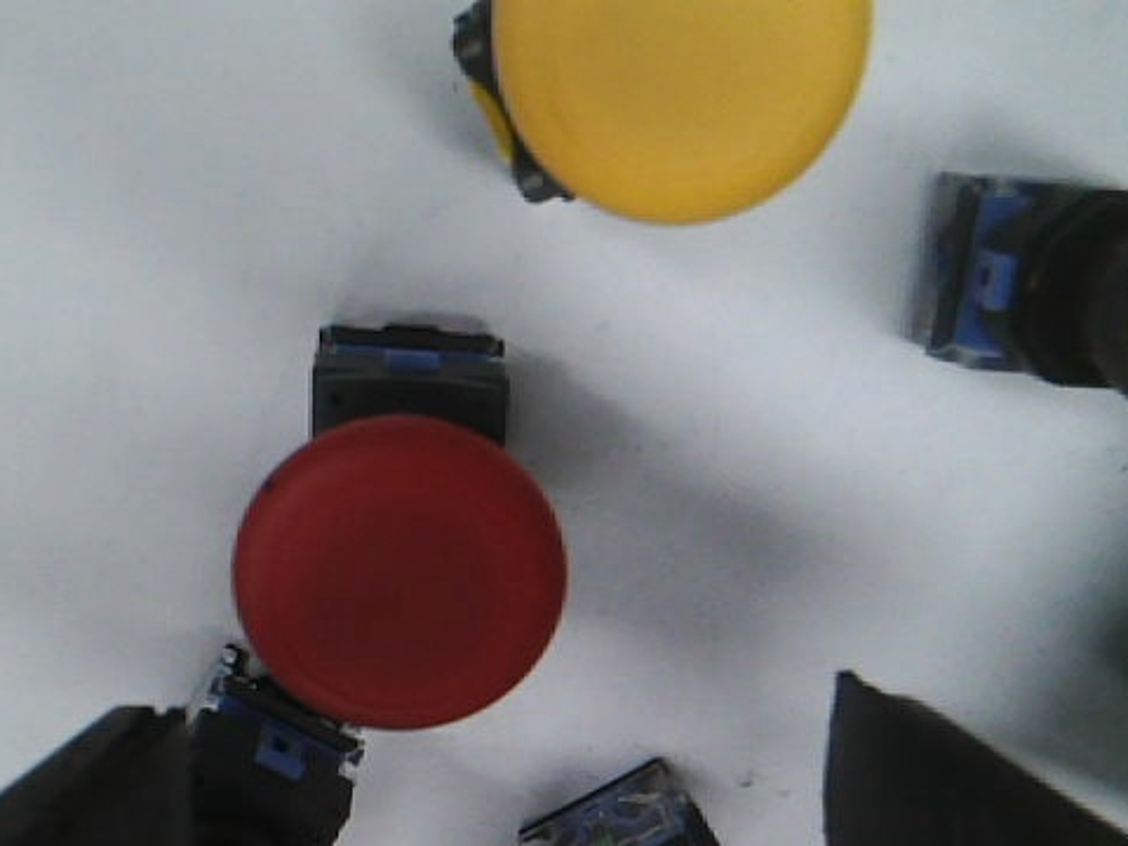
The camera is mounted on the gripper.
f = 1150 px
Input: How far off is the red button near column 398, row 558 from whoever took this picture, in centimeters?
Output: 13 centimeters
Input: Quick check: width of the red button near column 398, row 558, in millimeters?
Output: 38 millimeters
